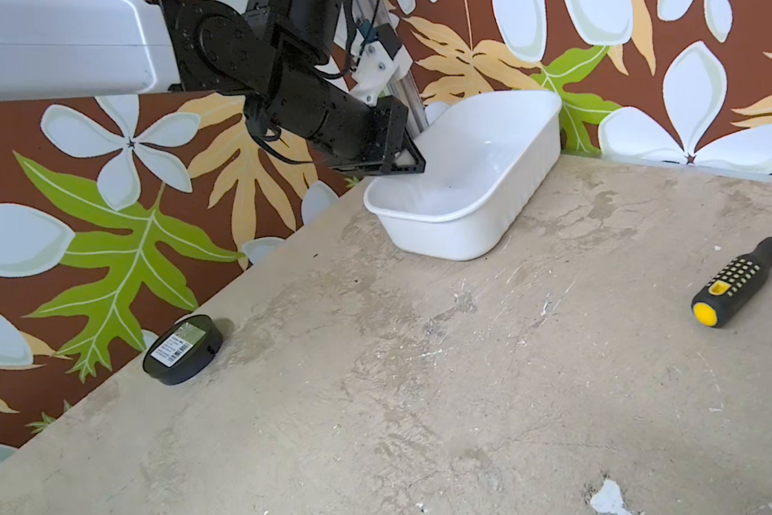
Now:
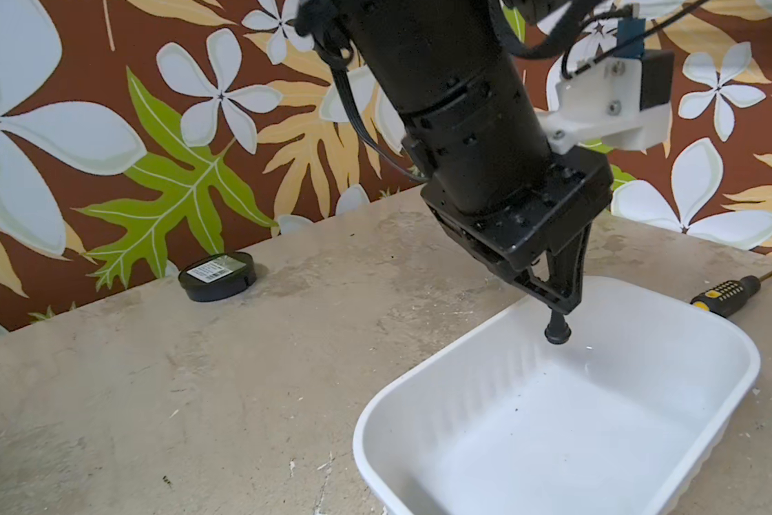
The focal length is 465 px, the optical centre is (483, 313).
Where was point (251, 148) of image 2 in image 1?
[186, 186]
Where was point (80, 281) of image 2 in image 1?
[63, 380]
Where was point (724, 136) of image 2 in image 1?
[722, 35]
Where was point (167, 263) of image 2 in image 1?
[143, 333]
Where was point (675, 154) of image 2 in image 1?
[663, 68]
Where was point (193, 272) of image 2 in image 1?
[157, 353]
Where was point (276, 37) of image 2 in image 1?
hidden
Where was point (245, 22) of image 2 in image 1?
hidden
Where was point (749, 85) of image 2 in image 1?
out of view
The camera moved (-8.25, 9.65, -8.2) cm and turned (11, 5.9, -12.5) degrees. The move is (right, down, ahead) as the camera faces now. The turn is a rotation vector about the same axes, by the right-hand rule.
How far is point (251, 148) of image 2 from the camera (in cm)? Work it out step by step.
Same point in image 1: (186, 186)
Lens distortion: small, but non-square pixels can throw off triangulation
Depth by eye ≈ 66.9 cm
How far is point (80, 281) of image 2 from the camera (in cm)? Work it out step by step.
Same point in image 1: (63, 380)
Lens distortion: small
Without the rotation = (63, 380) rotated by (-11, -5.9, 12.5) degrees = (-64, 373)
Disparity in x = -64 - 80 = -144 px
Pixels from centre = -64 - 483 = -547 px
Depth = (focal length · move right - pixels from centre · move ahead) / disparity = (465 · (-8.25) - (-547) · (-8.2)) / (-144) = (-3836.25 - 4485.4) / (-144) = -8321.65 / (-144) = 57.8 cm
